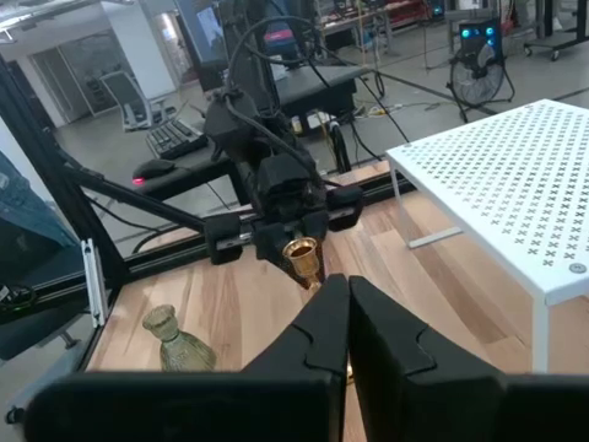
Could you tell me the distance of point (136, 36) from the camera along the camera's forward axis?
4.482 m

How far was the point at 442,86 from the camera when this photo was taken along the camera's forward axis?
3.926 meters

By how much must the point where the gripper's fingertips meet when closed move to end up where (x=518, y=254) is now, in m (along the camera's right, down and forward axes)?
(0.147, 0.005, 0.171)

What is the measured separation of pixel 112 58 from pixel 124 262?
4.583m

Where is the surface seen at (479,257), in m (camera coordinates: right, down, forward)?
(0.247, 0.049, 0.521)

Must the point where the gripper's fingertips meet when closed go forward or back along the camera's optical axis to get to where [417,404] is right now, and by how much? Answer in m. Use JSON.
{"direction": "back", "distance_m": 0.056}

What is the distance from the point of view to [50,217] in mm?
1798

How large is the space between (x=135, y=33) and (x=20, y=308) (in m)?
4.517

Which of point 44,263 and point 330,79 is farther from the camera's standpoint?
point 44,263

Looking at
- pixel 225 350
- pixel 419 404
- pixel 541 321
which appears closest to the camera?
pixel 419 404

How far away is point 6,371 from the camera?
2.070 meters

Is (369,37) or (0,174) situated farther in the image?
(369,37)

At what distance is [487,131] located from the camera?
0.482m

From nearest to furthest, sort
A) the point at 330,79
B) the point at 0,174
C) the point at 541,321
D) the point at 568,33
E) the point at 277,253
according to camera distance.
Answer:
1. the point at 541,321
2. the point at 277,253
3. the point at 330,79
4. the point at 0,174
5. the point at 568,33

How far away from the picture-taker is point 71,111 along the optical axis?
472.9cm

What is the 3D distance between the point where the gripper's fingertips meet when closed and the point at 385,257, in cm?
49.1

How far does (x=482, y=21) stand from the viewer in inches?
144.95

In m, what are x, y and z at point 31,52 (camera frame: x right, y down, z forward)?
(-2.870, -1.842, 4.434)

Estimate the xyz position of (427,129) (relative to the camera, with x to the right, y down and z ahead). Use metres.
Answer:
(1.112, -0.762, 3.276)

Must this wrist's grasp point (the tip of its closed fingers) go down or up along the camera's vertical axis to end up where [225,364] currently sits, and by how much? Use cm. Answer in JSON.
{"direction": "down", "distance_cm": 15.8}

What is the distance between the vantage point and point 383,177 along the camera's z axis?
0.776 meters

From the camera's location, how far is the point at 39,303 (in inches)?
29.67

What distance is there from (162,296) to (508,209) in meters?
0.547

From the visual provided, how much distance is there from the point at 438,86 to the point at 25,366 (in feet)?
13.112

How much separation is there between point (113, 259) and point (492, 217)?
64.5 cm

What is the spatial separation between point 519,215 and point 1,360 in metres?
1.629

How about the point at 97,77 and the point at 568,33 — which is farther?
the point at 97,77
